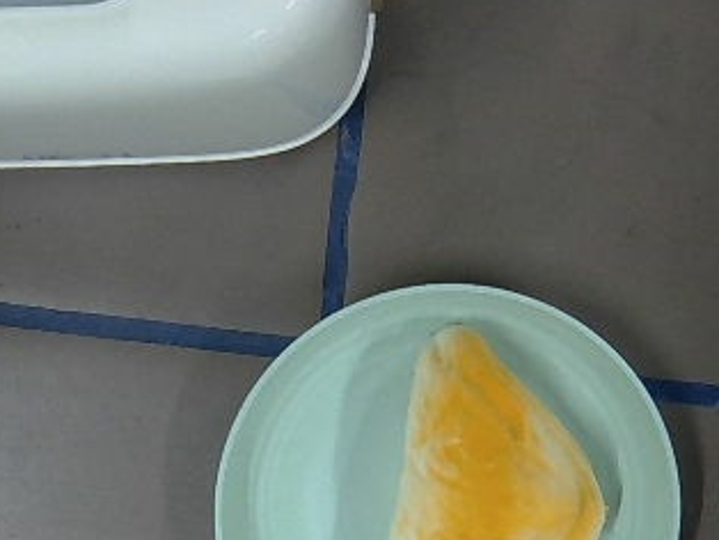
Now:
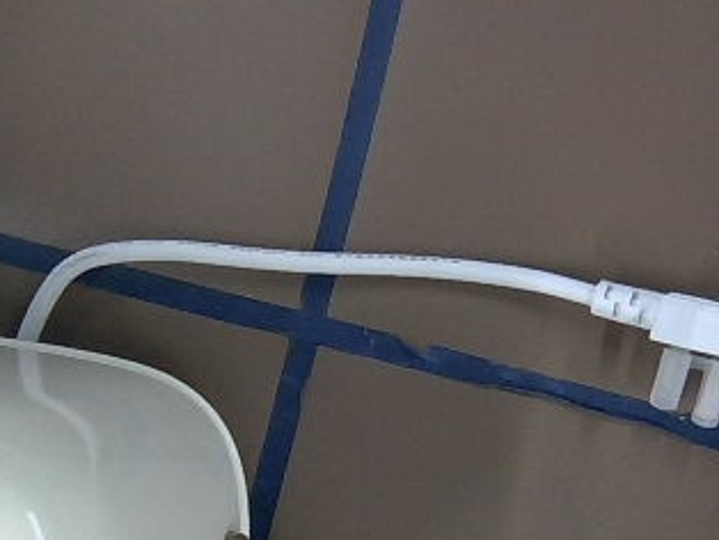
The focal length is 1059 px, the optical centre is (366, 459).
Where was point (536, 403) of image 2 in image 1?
out of view
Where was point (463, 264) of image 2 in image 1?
out of view
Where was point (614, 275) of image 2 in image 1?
out of view
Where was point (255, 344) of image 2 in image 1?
out of view
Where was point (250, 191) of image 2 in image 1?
out of view
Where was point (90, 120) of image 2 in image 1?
out of view
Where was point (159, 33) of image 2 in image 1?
out of view
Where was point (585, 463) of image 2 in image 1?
out of view
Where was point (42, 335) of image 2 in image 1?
out of view
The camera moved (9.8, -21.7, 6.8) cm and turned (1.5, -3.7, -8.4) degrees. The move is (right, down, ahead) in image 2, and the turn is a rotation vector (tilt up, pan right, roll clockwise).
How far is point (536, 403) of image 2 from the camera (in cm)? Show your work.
Match in image 1: out of view, so can't triangulate
Depth by eye ~ 35.8 cm
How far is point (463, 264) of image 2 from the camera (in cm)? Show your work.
Match in image 1: out of view, so can't triangulate
Depth by eye ~ 35.1 cm
